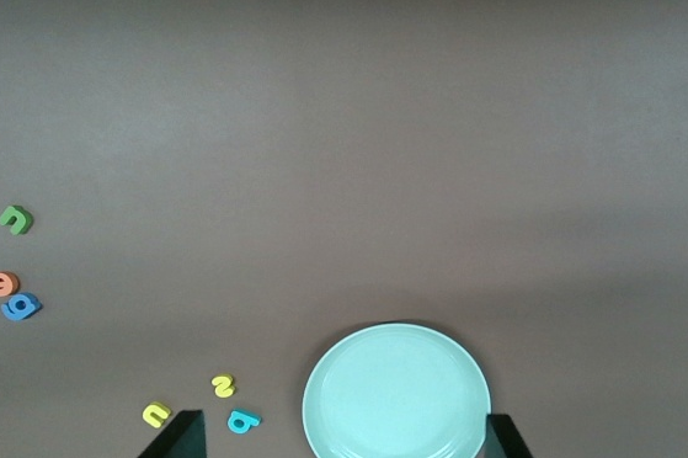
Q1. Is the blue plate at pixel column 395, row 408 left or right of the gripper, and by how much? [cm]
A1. That's 3.0 centimeters to the right.

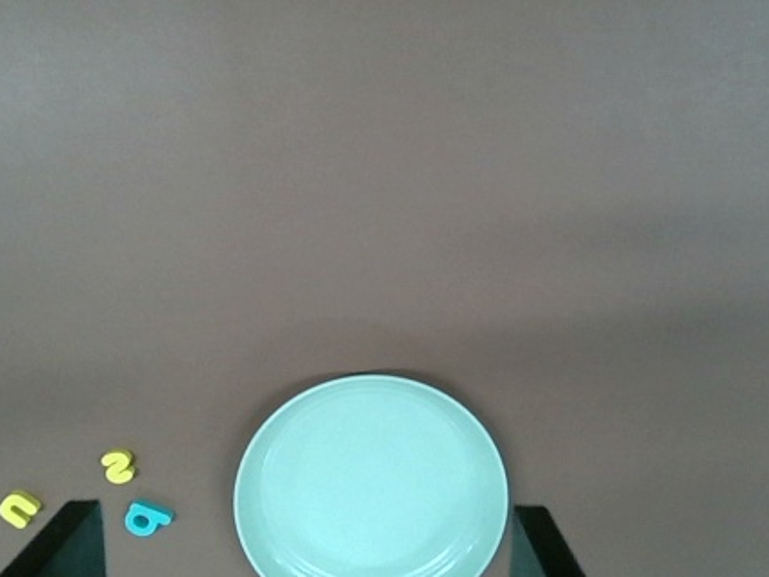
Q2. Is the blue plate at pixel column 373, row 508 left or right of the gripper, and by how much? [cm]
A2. That's 2.5 centimeters to the right.

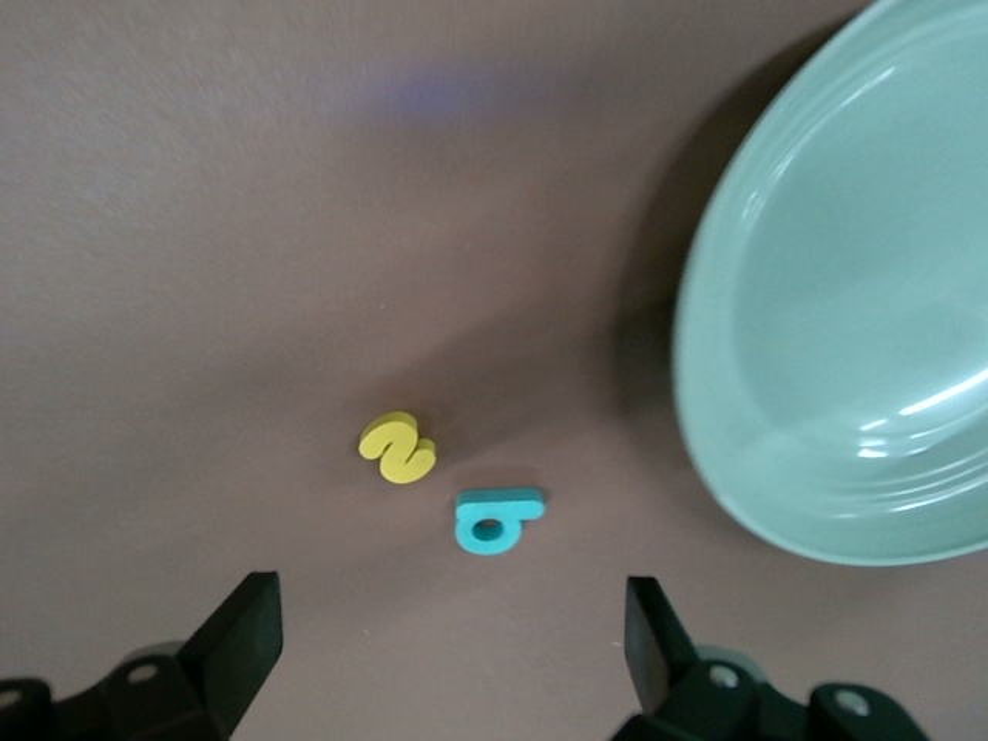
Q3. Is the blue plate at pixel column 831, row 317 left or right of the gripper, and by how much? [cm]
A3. That's 12.2 centimeters to the right.

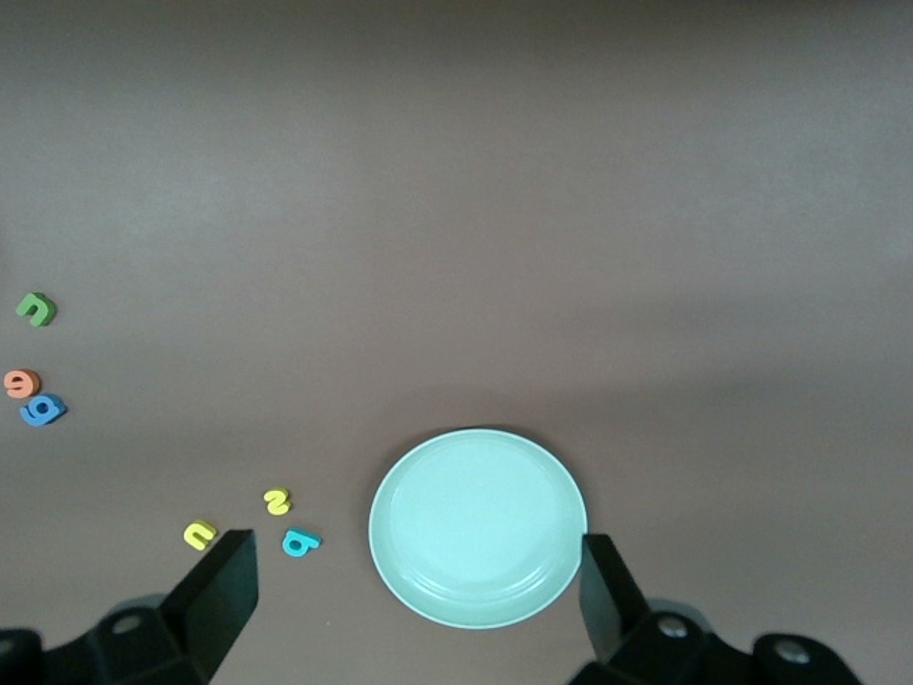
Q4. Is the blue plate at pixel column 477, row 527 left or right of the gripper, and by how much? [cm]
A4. That's 3.0 centimeters to the right.

